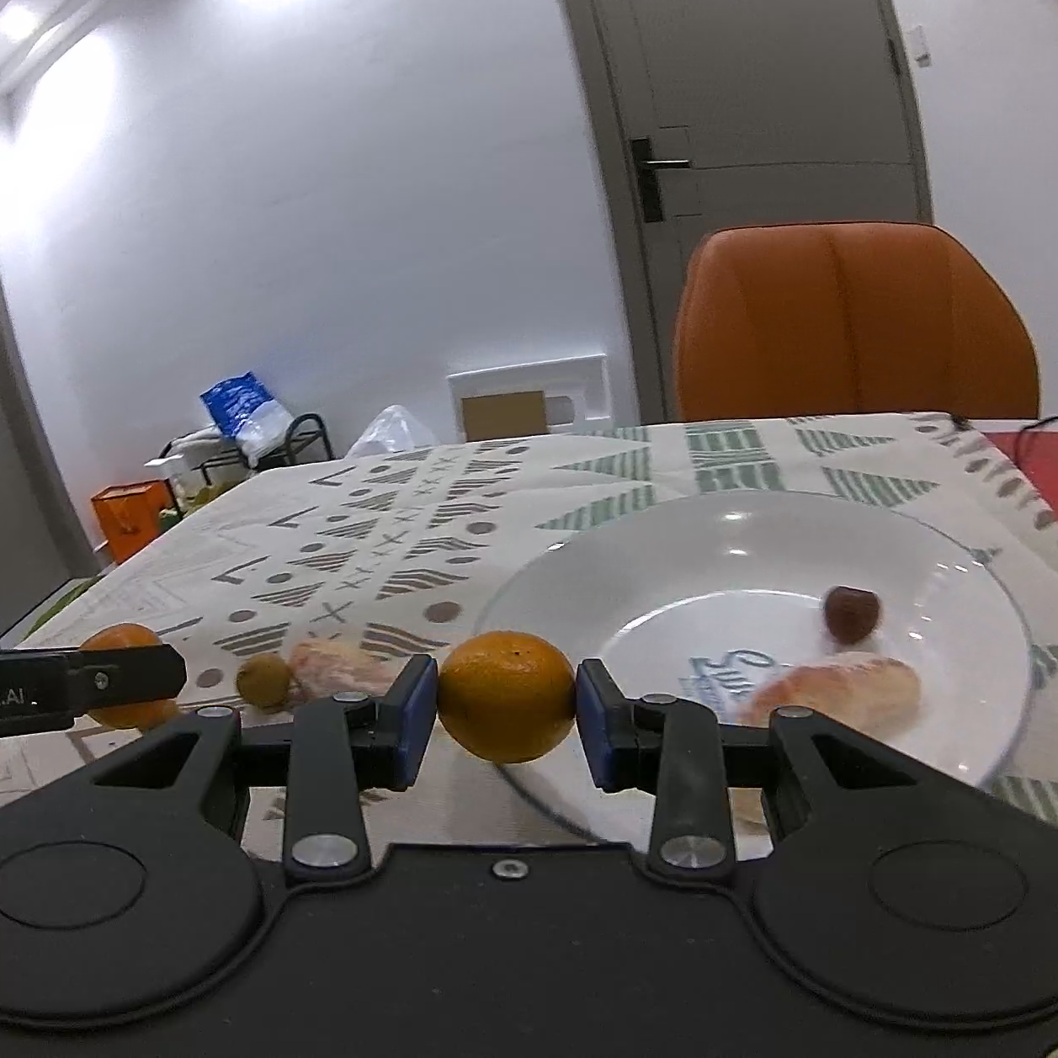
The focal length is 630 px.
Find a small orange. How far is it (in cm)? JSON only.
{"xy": [503, 699], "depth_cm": 12.4}
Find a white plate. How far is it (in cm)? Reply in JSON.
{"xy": [695, 600], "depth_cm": 27.5}
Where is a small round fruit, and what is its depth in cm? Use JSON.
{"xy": [850, 611], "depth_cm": 22.3}
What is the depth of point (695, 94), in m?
1.292
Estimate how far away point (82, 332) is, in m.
2.087
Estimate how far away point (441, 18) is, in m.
1.328
